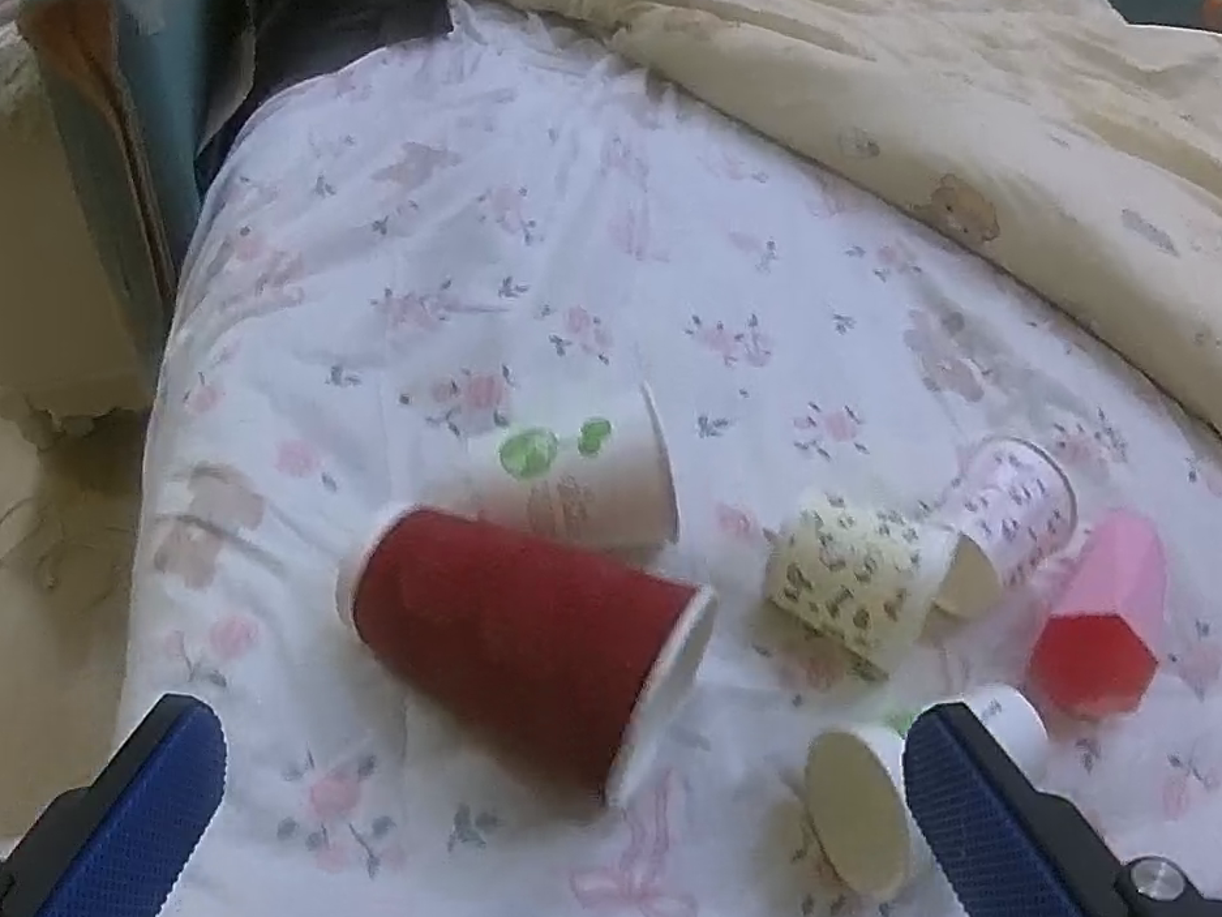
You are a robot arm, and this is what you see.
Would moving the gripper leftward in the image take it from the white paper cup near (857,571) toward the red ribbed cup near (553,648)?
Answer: yes
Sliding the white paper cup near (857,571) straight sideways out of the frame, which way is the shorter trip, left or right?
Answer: right
